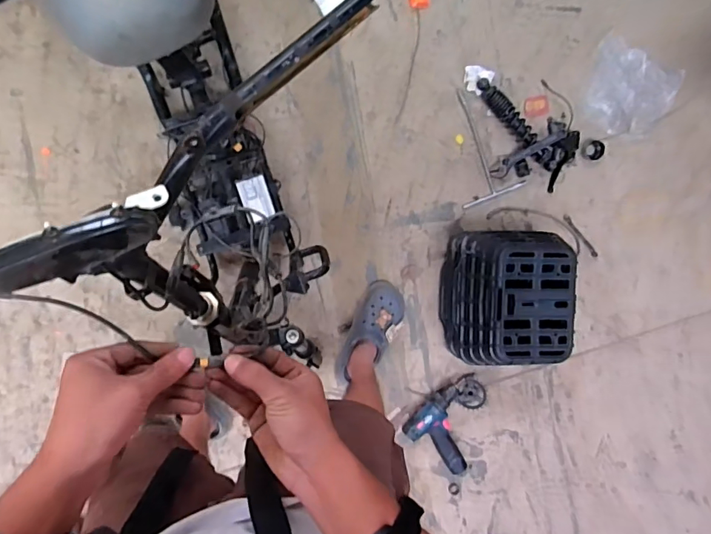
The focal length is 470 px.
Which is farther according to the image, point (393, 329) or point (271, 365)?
point (393, 329)

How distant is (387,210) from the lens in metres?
1.220

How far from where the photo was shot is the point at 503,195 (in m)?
1.261

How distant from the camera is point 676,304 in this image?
4.453ft

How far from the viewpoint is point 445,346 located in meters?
1.258

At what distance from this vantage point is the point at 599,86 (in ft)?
4.177

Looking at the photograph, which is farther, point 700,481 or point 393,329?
point 700,481

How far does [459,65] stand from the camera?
1.229 meters

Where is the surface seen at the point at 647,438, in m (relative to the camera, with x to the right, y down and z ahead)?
(0.818, 0.483, 1.385)

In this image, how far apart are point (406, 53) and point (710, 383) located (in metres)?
1.264

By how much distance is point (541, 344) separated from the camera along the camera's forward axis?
107.4 cm

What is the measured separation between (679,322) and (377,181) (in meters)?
0.935

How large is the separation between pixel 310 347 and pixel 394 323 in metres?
0.259

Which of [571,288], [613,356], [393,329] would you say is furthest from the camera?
[613,356]

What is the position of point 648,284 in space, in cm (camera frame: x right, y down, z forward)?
(79.2, 4.9, 133.3)

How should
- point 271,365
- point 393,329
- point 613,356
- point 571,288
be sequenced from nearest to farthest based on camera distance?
point 271,365, point 571,288, point 393,329, point 613,356

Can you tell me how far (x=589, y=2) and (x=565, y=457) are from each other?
1.213m

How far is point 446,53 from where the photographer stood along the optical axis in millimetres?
1222

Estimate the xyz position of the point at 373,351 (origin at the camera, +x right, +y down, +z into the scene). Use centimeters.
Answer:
(4.0, 20.3, 114.2)

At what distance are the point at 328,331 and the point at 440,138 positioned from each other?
566mm

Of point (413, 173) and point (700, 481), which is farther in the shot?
point (700, 481)

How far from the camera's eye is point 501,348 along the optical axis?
1.053m

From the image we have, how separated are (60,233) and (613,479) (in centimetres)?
152.5
